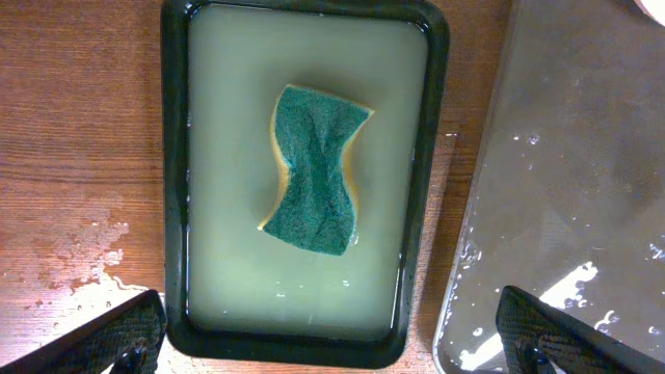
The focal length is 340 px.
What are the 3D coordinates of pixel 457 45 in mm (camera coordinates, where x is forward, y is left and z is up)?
(259, -95, 110)

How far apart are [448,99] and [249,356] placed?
265 mm

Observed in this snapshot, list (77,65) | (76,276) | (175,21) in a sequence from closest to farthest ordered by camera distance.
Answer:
(175,21) → (77,65) → (76,276)

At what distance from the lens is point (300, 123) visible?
0.238 metres

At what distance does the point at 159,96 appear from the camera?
0.264 m

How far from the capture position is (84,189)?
0.276 m

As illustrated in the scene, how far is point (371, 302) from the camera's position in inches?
11.38

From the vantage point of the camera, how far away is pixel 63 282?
290 mm

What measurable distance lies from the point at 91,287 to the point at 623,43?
18.95 inches

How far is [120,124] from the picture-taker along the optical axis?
26.7cm

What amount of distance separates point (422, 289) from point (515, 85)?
0.607 ft

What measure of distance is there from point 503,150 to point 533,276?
0.385 feet

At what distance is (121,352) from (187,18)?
229 millimetres

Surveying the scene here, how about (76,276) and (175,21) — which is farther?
(76,276)

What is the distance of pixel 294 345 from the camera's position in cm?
28.7

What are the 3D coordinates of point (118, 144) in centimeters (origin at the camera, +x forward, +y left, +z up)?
(27.0, 17.4, 3.5)

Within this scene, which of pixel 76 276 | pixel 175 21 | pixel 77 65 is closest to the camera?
pixel 175 21

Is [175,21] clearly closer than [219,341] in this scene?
Yes

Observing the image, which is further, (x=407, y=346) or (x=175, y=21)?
(x=407, y=346)

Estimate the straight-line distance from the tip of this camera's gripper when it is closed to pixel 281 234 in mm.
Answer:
164

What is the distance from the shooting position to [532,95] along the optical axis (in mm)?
266

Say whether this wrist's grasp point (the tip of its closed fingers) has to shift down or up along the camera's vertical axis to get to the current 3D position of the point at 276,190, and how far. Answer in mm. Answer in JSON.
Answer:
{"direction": "up", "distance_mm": 32}

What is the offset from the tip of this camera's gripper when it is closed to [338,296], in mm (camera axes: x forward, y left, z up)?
(193, -4, -59)

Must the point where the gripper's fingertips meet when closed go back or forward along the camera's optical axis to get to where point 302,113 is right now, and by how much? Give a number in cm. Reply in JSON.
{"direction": "forward", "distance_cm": 14.2}

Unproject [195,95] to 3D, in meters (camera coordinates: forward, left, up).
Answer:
(0.255, 0.105, 0.070)

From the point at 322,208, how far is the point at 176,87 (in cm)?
13.5

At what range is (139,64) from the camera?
0.852ft
